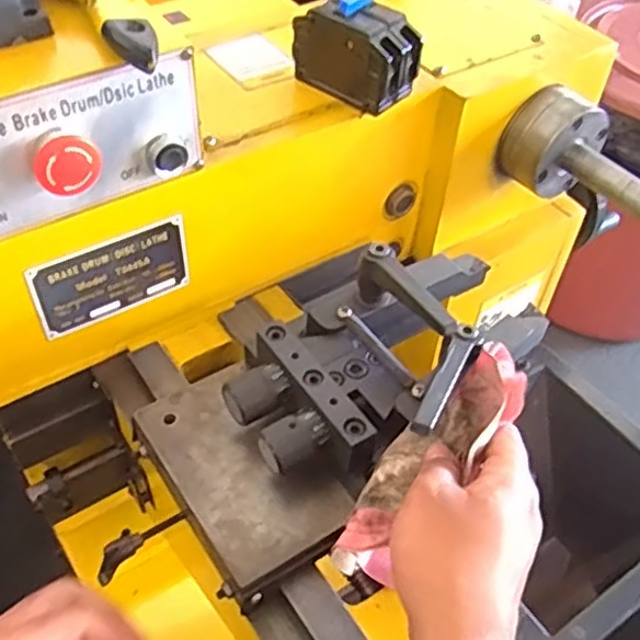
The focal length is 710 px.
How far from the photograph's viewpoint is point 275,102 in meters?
0.599

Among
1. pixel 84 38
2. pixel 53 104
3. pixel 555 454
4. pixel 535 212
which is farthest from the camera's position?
pixel 555 454

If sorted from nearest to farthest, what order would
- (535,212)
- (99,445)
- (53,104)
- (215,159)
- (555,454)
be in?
1. (53,104)
2. (215,159)
3. (99,445)
4. (535,212)
5. (555,454)

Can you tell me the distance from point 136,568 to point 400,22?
548mm

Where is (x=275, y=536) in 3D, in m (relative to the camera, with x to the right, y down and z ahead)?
(-0.027, 0.133, 0.432)

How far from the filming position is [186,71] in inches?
18.10

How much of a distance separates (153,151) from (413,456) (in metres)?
0.261

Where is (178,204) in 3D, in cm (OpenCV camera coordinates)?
(-10.5, -8.5, 52.4)

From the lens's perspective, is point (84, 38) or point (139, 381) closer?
point (84, 38)

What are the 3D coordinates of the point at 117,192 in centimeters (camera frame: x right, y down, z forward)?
(-13.8, -8.7, 48.5)

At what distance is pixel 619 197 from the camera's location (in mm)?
623

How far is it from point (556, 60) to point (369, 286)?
0.313 metres

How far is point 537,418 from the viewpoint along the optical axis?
88.3 centimetres

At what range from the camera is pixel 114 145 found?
462 millimetres

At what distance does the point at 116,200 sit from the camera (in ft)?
1.608

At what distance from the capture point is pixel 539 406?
2.896 feet

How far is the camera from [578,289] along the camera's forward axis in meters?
1.451

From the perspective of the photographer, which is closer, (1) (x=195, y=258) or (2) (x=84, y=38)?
(2) (x=84, y=38)

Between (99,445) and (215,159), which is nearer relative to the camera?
(215,159)

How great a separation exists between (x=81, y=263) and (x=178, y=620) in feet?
1.322

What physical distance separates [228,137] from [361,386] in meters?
0.219

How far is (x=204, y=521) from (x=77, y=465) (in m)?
0.204

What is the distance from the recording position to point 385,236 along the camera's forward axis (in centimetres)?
69.9
